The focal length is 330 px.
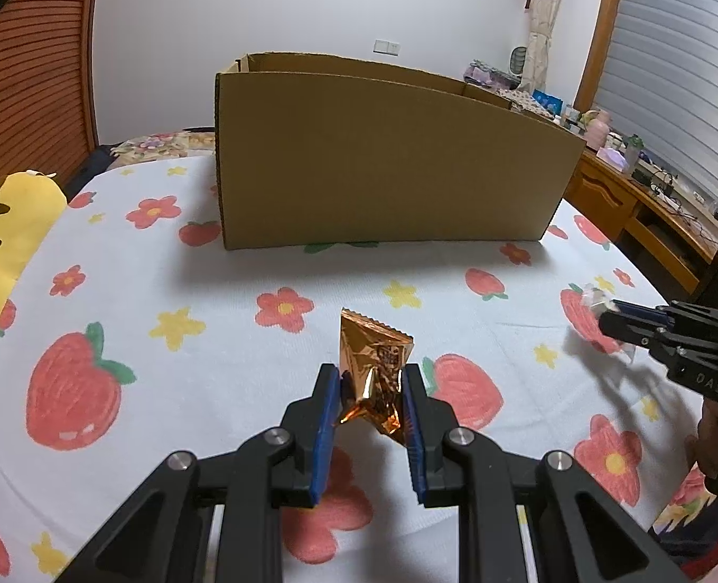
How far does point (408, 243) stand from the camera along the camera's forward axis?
25.5 centimetres

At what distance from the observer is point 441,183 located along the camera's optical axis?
22.1 centimetres

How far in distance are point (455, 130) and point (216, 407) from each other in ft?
0.703

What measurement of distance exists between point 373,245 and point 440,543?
0.661ft

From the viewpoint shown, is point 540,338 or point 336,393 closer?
point 336,393

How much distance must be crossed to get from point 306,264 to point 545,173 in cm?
21.7

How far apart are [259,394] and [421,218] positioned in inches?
6.79

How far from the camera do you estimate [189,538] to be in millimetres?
45

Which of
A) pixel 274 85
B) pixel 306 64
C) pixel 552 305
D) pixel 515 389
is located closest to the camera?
pixel 274 85

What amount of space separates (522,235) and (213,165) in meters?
0.337

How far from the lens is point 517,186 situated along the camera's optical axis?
9.44 inches

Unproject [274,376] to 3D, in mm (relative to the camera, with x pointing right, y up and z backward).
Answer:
(-42, -42, -152)

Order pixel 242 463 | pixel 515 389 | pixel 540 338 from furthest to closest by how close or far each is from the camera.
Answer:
pixel 540 338 > pixel 515 389 > pixel 242 463

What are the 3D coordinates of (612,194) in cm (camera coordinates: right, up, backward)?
(107.7, 41.7, -102.6)

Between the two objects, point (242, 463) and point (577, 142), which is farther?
point (577, 142)

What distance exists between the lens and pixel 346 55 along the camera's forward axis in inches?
63.58

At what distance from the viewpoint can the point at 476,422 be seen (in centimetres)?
14.8

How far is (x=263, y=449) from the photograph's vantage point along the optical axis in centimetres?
6.8

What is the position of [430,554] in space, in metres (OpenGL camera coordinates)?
(0.028, -0.107, -0.098)

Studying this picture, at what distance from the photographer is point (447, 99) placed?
6.76 inches

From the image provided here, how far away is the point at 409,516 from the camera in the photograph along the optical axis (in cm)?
11.0

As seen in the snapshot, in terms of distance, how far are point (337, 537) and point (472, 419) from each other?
0.089m

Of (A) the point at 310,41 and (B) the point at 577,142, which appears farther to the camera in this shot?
(A) the point at 310,41
